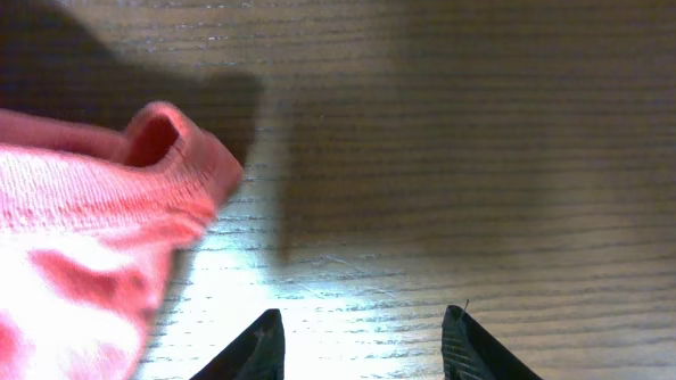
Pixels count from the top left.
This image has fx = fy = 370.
Distance the end effector must still advance to come level with the cloth at pixel 112,196? -> Approx. 1.3 centimeters.
Tell me which way, left or right, the TCP should go for the cloth at pixel 112,196. -> Left.
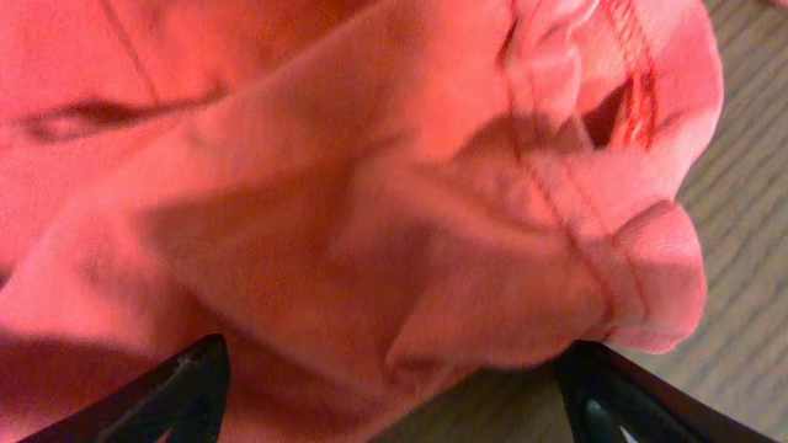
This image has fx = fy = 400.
Distance the end effector must still advance to come level with the cloth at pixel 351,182? -> Approx. 2.7 centimeters.
Tell me which way, left or right, the TCP should go for the cloth. -> Left.
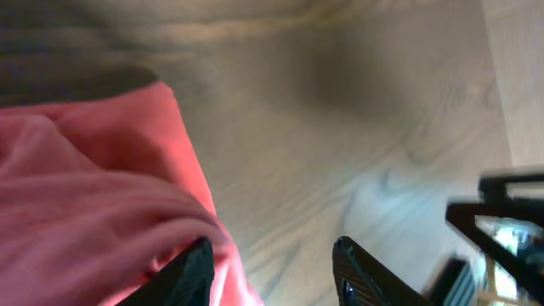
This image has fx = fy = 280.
Distance the end effector must still advance to come level with the cloth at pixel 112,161? -> Approx. 7.1 centimeters.
Tell me which way, left or right, the TCP should go for the cloth. -> Left.
